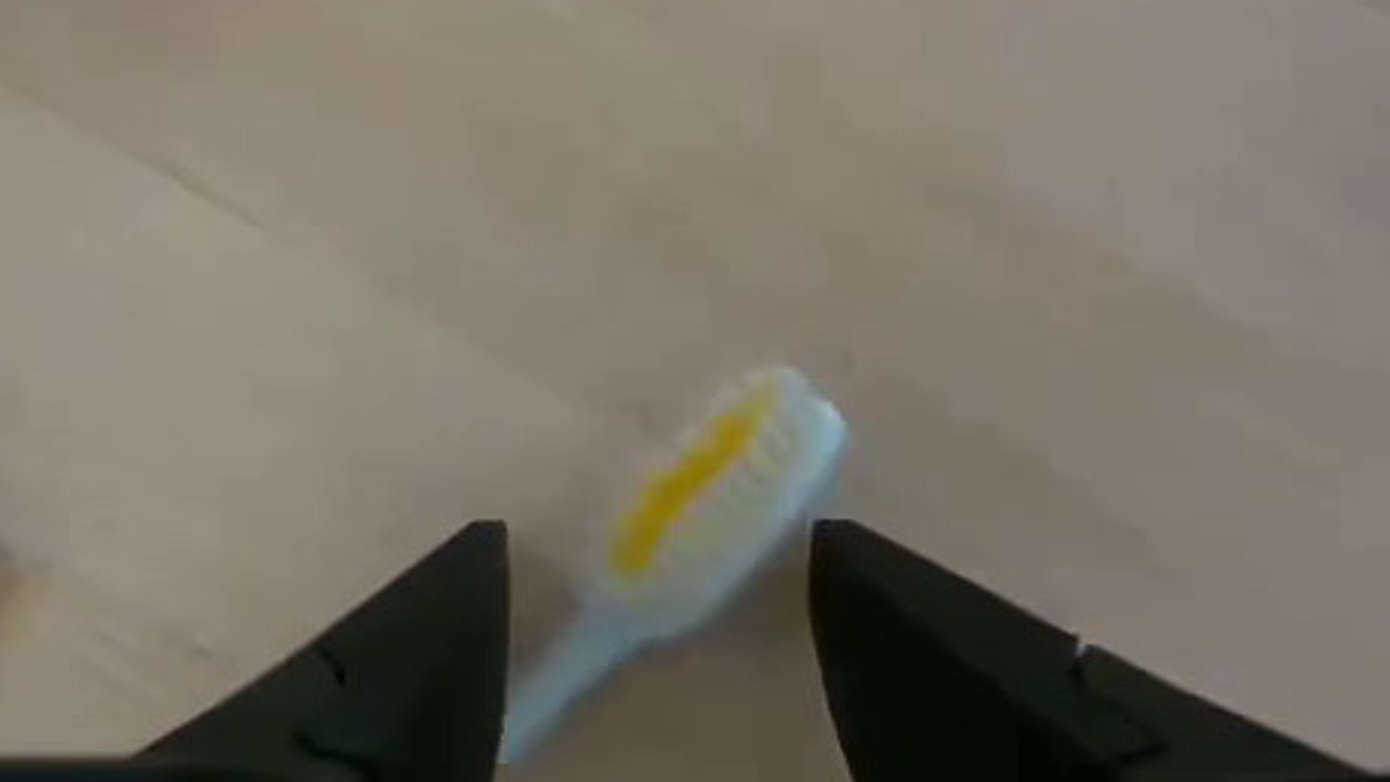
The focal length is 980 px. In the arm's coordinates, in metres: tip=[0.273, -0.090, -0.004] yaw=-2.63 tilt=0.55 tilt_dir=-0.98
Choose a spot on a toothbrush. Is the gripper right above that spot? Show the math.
Toothbrush: pixel (725, 502)
Spot straight below the gripper: (657, 553)
Offset right in the picture ≈ 0.007 m
Offset up in the picture ≈ 0.006 m
Picture right, in the arm's axes = (cos(yaw), sin(yaw)) = (cos(-2.63), sin(-2.63)) = (-0.872, -0.490)
Picture up, in the arm's axes = (-sin(yaw), cos(yaw)) = (0.490, -0.872)
Move = offset right × picture right + offset up × picture up = 0.007 × (-0.872, -0.490) + 0.006 × (0.490, -0.872) = (-0.003, -0.009) m
Target = tip + move = (0.273, -0.090) + (-0.003, -0.009) = (0.270, -0.099) m
Length of the move = √((-0.003)² + (-0.009)²) = 0.009 m
Lined up (within 0.02 m)? 0.009 < 0.02, so yes
